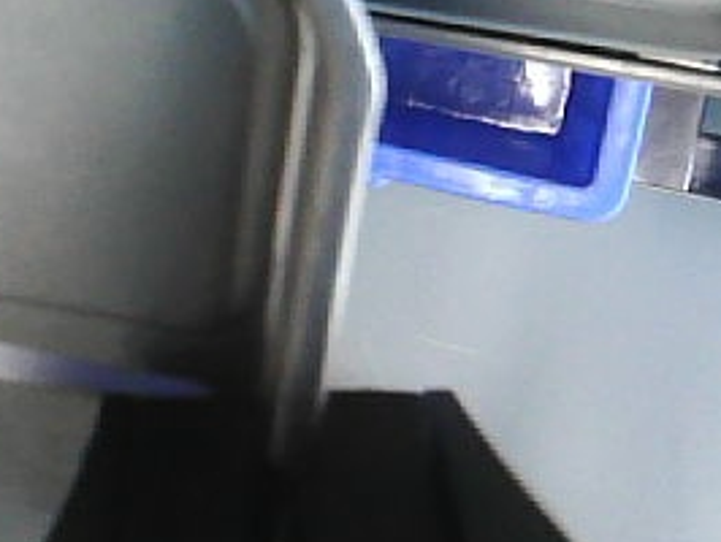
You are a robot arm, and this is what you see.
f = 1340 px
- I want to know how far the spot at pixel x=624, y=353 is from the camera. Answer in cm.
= 126.8
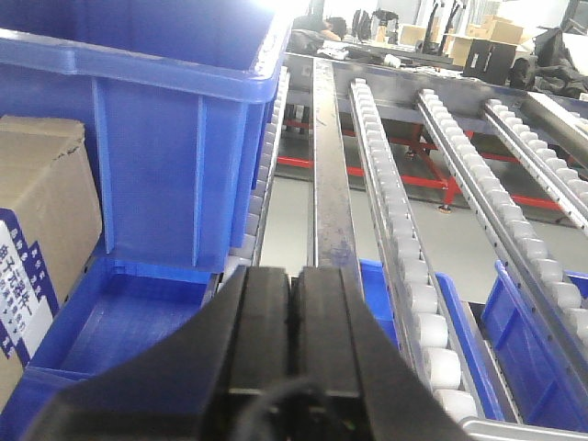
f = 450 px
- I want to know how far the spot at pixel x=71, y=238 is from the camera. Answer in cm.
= 30.5
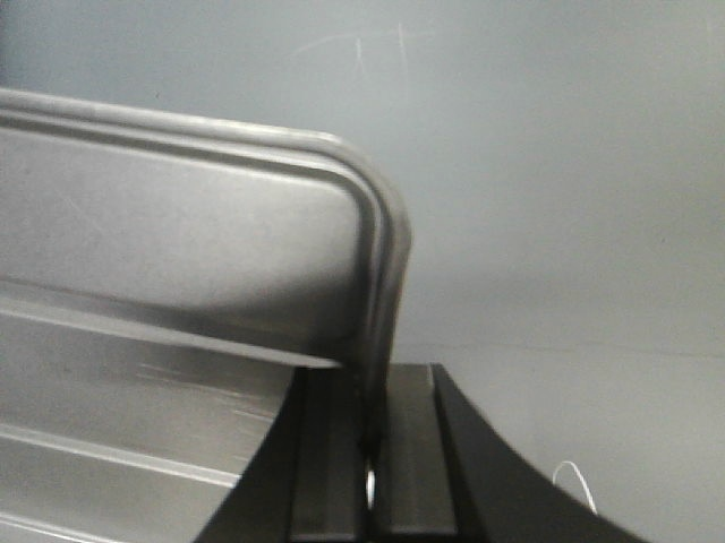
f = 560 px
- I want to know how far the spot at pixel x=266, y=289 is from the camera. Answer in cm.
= 11.7
